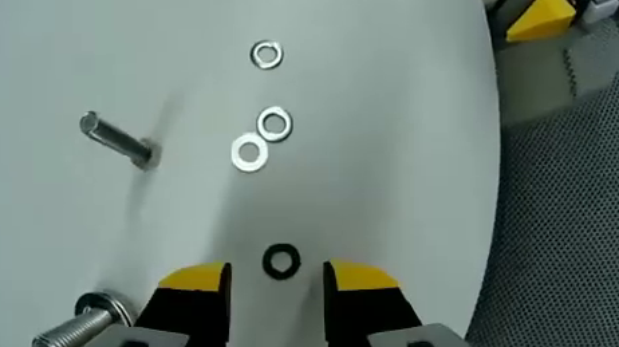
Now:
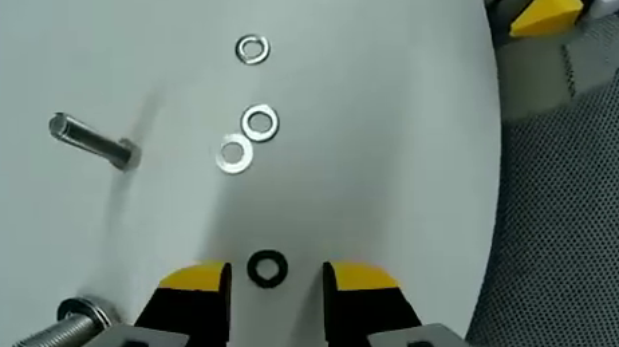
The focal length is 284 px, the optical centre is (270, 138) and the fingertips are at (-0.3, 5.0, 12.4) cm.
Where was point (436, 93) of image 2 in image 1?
[437, 96]
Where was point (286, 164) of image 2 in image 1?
[298, 163]
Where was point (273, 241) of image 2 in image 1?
[286, 236]
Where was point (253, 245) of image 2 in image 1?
[268, 239]
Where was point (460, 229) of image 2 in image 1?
[460, 229]
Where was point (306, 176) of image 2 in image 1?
[317, 174]
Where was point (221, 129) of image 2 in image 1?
[238, 130]
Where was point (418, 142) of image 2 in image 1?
[421, 144]
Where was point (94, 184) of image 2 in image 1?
[112, 182]
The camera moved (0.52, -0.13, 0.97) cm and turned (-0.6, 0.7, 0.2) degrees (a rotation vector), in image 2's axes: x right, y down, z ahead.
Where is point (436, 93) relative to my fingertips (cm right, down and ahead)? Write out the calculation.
In image 1: (437, 96)
Lens distortion: too large to triangulate
Depth by eye ≈ 15.4 cm
Right of the camera ≈ 10.3 cm
Down from the camera ≈ -2.8 cm
Offset = (right, down, depth) − fingertips = (10.3, -2.8, 15.4) − (-0.3, 5.0, 12.4) = (10.6, -7.8, 3.0) cm
Between the fingers? no
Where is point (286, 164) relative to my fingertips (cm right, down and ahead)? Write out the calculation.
In image 1: (298, 163)
Lens distortion: small
With the camera's turn undone = (298, 163) rotated by (0.6, -0.7, -0.2) degrees = (295, 160)
Parallax in x = 295 − 286 = 9 px, too small to triangulate
Depth by eye ≈ 14.0 cm
Right of the camera = (x − centre x) × depth / focal length = (286 − 270) × 14.0 / 284 = 0.8 cm
Down from the camera = (y − centre y) × depth / focal length = (164 − 138) × 14.0 / 284 = 1.3 cm
Offset = (right, down, depth) − fingertips = (0.8, 1.3, 14.0) − (-0.3, 5.0, 12.4) = (1.1, -3.7, 1.6) cm
Between the fingers? no
